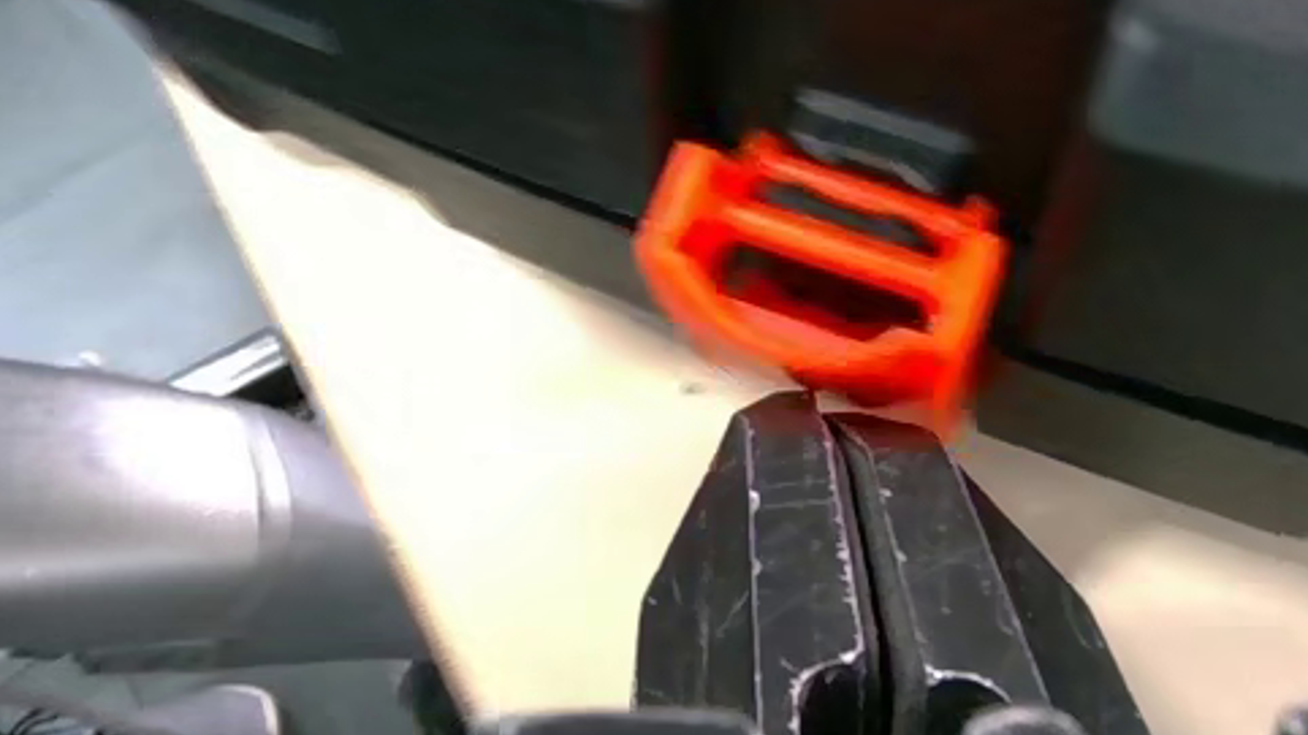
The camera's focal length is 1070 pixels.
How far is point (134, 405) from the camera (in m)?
0.347
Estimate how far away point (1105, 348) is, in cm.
8.4
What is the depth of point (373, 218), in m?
0.163
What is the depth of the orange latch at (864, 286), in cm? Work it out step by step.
Real span: about 2.7 cm
Edges: (644, 215), (988, 326)
Span in pixels = sqrt((988 - 644)^2 + (326 - 215)^2) = 361 px
Distance = focal length * real span / span in pixels = 1070 * 2.7 / 361 = 8.0 cm
